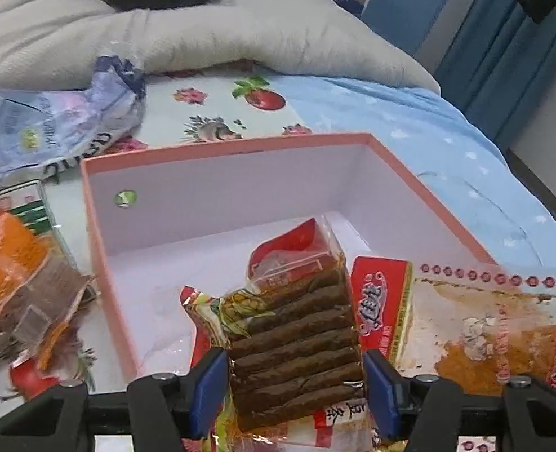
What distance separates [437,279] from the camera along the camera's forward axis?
220 mm

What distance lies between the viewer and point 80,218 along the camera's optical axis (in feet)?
1.357

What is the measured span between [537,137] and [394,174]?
208.0 cm

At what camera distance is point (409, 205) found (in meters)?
0.422

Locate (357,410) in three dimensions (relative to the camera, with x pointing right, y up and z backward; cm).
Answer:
(2.8, -6.6, -13.9)

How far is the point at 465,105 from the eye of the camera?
86.48 inches

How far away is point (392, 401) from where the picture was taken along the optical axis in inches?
3.87

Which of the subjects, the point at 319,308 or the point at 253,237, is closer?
the point at 319,308

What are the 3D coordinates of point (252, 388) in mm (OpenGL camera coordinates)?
(-10, -59, -145)

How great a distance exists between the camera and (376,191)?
1.522 feet

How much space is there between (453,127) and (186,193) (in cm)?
65.6

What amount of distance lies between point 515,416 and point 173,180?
343mm

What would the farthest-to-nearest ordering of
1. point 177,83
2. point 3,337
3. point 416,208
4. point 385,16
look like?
point 385,16 → point 177,83 → point 416,208 → point 3,337

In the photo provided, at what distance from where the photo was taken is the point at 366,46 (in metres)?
0.829

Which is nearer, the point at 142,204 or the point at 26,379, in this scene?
the point at 26,379

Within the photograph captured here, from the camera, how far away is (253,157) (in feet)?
1.318

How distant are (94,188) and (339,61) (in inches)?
23.93

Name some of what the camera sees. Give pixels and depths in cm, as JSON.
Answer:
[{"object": "crumpled blue bag", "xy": [72, 120], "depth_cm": 47.4}, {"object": "pink box", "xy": [218, 146], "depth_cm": 37.3}, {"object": "flat orange packet", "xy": [494, 323], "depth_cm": 18.4}]
